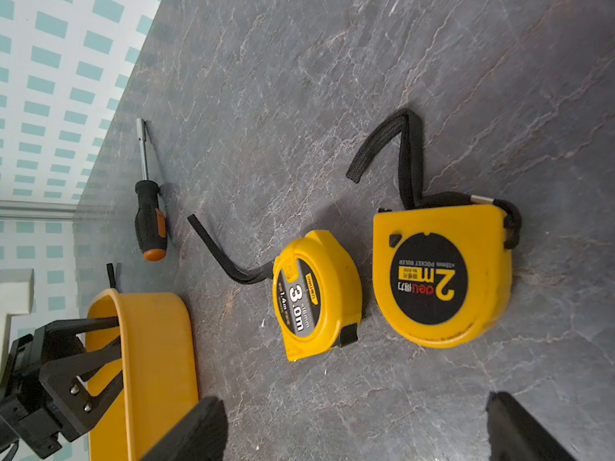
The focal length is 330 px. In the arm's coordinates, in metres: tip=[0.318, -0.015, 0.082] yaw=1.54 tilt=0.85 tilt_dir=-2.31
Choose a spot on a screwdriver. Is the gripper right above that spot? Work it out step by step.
Screwdriver: at (148, 221)
Where the gripper would land: (460, 360)
Gap right in the image ≈ -0.358 m
Gap up in the image ≈ 0.080 m
Image right, in the arm's axes = (cos(yaw), sin(yaw)) = (cos(1.54), sin(1.54)) = (0.031, 1.000)
Image up, in the arm's axes = (-sin(yaw), cos(yaw)) = (-1.000, 0.031)
Move = gap right * image right + gap up * image up = -0.358 * (0.031, 1.000) + 0.080 * (-1.000, 0.031) = (-0.091, -0.356) m
Goal = tip + move = (0.318, -0.015) + (-0.091, -0.356) = (0.227, -0.371) m
Distance to move = sqrt((-0.091)^2 + (-0.356)^2) = 0.367 m
Lined up (within 0.02 m)? 0.367 >= 0.02, so no
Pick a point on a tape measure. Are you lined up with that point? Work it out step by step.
Tape measure: at (442, 245)
Where the gripper would land: (460, 360)
Gap right in the image ≈ 0.004 m
Gap up in the image ≈ 0.050 m
Image right, in the arm's axes = (cos(yaw), sin(yaw)) = (cos(1.54), sin(1.54)) = (0.031, 1.000)
Image up, in the arm's axes = (-sin(yaw), cos(yaw)) = (-1.000, 0.031)
Move = gap right * image right + gap up * image up = 0.004 * (0.031, 1.000) + 0.050 * (-1.000, 0.031) = (-0.050, 0.006) m
Goal = tip + move = (0.318, -0.015) + (-0.050, 0.006) = (0.268, -0.009) m
Distance to move = sqrt((-0.050)^2 + 0.006^2) = 0.050 m
Lined up (within 0.02 m)? 0.050 >= 0.02, so no
